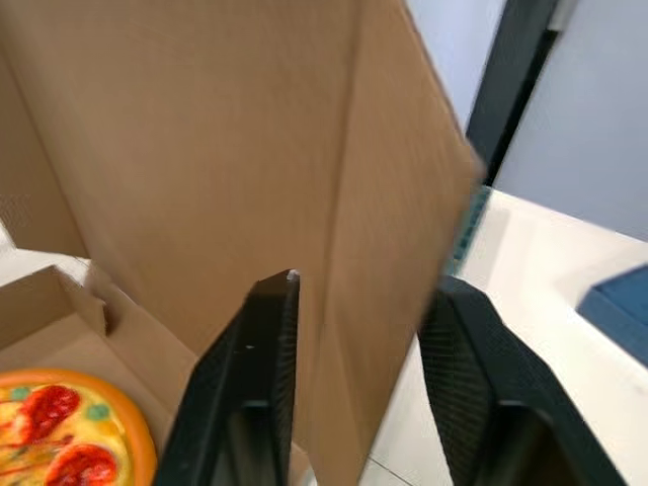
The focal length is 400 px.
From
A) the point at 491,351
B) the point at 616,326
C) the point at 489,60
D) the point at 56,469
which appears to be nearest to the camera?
the point at 491,351

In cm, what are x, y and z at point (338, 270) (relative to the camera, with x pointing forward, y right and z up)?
(10.8, 0.4, -0.7)

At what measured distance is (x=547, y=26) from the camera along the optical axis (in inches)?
22.74

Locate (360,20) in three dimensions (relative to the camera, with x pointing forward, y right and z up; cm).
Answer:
(7.6, 0.7, 4.3)

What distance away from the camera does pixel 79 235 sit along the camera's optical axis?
303 millimetres

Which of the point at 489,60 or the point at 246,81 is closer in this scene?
the point at 246,81

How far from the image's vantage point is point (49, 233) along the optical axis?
11.32 inches

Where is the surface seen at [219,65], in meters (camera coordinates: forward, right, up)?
(0.109, -0.029, 0.049)

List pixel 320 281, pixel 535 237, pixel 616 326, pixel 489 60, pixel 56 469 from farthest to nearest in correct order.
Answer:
pixel 489 60
pixel 535 237
pixel 616 326
pixel 56 469
pixel 320 281

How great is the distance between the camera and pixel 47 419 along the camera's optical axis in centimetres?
22.5

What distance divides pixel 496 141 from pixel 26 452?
29.06 inches

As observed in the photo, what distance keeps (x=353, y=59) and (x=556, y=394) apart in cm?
7.1

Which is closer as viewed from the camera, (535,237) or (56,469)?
(56,469)

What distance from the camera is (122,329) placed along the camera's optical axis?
28.1 centimetres

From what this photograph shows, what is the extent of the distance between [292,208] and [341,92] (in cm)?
3.8

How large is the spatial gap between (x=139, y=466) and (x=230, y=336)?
19.4 cm

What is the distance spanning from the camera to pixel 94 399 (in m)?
0.238

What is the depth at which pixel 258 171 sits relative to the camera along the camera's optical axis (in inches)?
4.65

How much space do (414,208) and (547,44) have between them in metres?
0.697

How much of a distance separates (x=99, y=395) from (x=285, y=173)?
0.697 ft

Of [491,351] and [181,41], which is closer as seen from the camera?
[491,351]

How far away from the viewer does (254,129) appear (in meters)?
0.111

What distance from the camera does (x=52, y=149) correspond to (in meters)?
0.246
